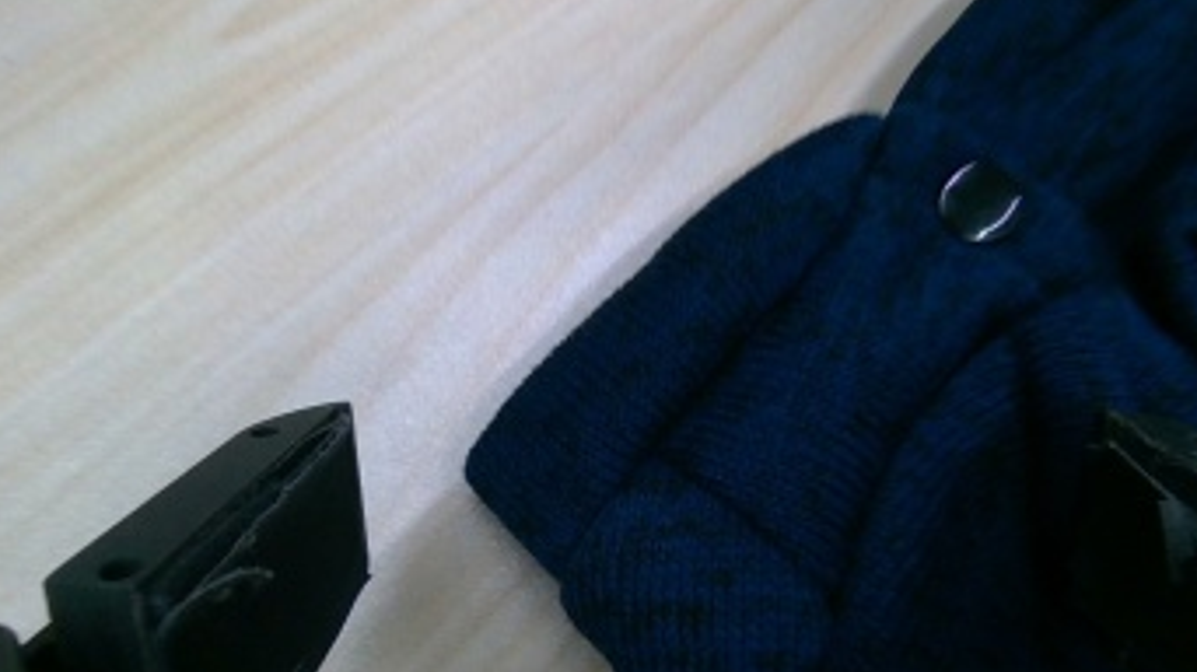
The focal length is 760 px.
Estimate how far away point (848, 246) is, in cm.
10.1
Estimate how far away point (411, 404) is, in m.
0.12
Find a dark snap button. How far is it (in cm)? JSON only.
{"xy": [978, 197], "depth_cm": 10.4}
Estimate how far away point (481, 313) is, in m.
0.13
